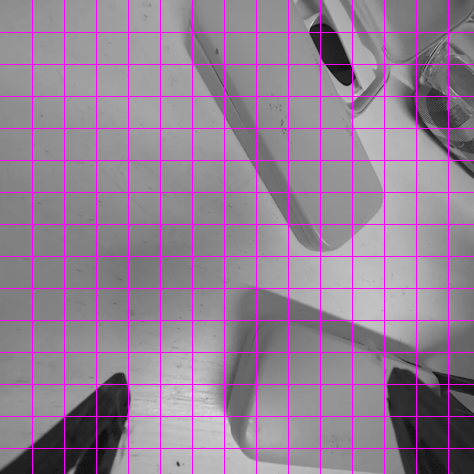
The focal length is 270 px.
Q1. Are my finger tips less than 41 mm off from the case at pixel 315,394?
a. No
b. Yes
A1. a.

